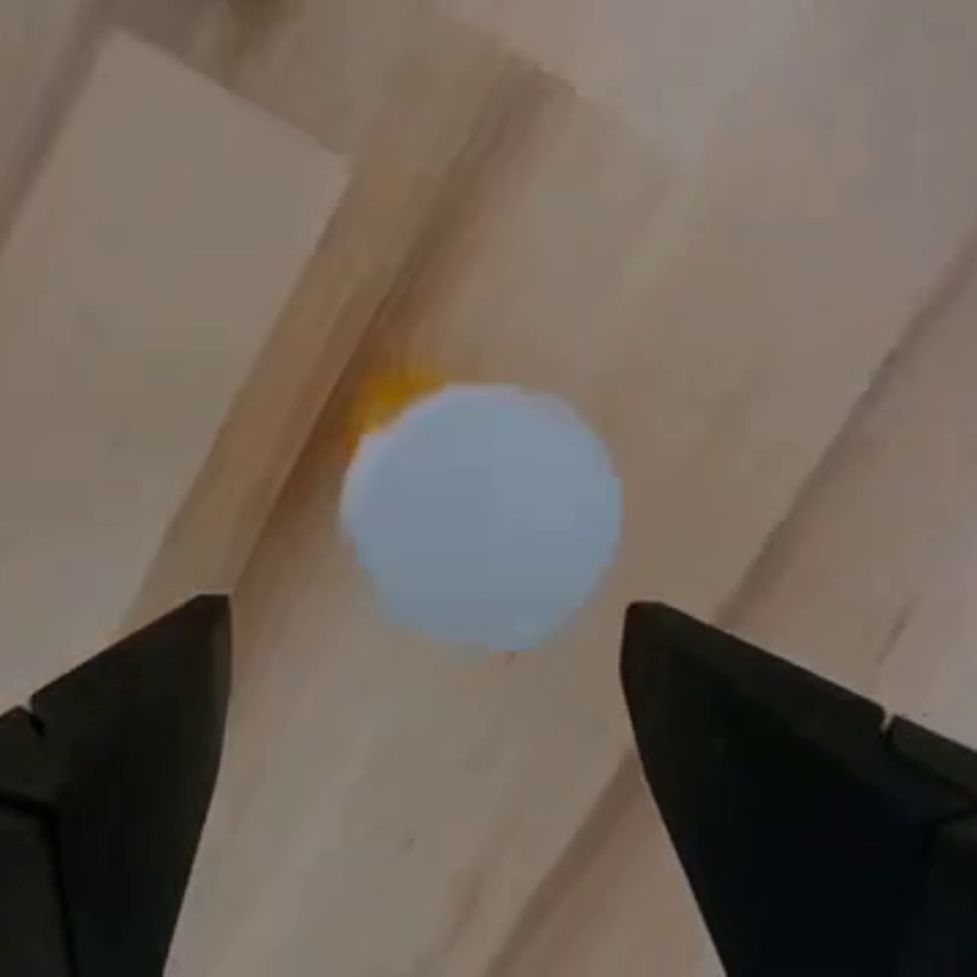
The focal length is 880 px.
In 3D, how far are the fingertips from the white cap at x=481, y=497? The fingertips are 0.031 metres from the white cap at x=481, y=497.
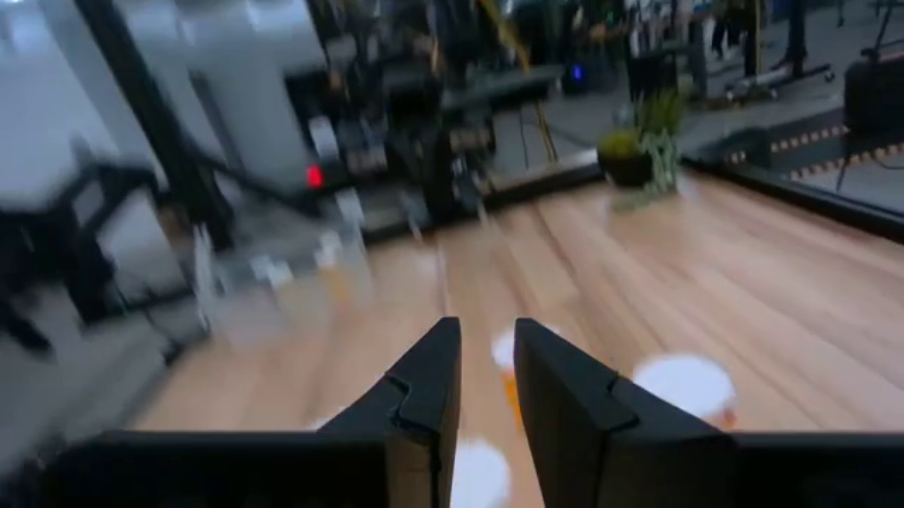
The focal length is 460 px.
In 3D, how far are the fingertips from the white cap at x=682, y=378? The fingertips are 0.165 metres from the white cap at x=682, y=378.
